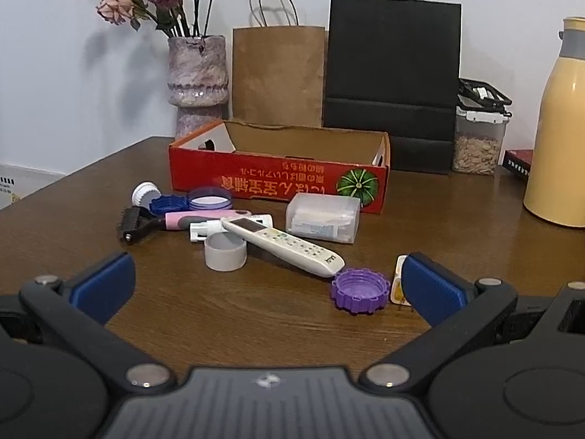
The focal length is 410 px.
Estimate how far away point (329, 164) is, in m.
0.562
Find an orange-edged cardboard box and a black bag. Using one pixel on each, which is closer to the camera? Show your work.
Orange-edged cardboard box: at (251, 160), depth ≈ 59.0 cm
Black bag: at (392, 50), depth ≈ 72.9 cm
Compare the depths: 59.0 < 72.9
Closer to the camera: orange-edged cardboard box
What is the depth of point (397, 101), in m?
0.747
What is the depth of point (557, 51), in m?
0.726
